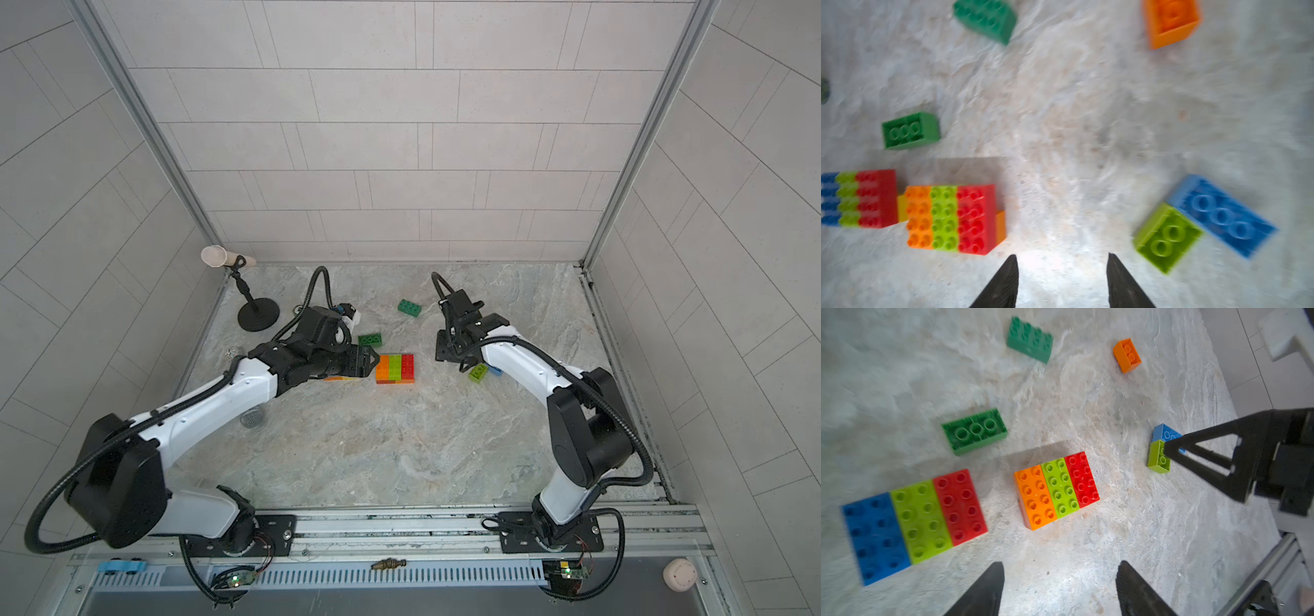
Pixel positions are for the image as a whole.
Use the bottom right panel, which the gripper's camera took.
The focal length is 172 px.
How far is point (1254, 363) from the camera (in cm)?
45.7
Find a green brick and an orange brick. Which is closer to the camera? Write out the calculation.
Green brick: at (974, 430), depth ~ 20.2 cm
Orange brick: at (1126, 354), depth ~ 31.5 cm
Depths: 20.2 < 31.5
Closer: green brick
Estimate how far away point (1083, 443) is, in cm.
27.1
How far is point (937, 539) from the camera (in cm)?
15.2
